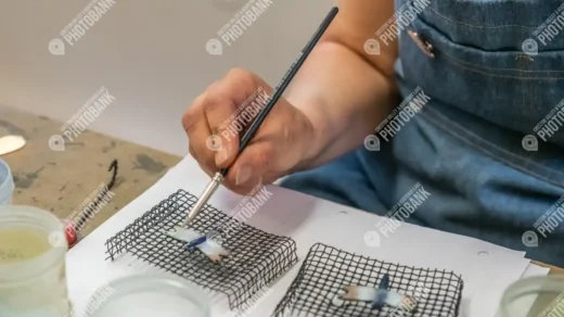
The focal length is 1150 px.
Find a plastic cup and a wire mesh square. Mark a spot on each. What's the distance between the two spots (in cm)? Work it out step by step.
Plastic cup: pixel (10, 276), depth ~ 60.4 cm
Wire mesh square: pixel (194, 264), depth ~ 69.7 cm
Gap across the image ~ 9.3 cm
Depth gap = 69.7 - 60.4 = 9.3 cm
Distance = sqrt(gap across the image**2 + depth gap**2) = sqrt(9.3**2 + 9.3**2) = 13.2 cm
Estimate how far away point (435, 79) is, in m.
0.772
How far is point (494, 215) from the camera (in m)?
0.755
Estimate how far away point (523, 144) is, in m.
0.748
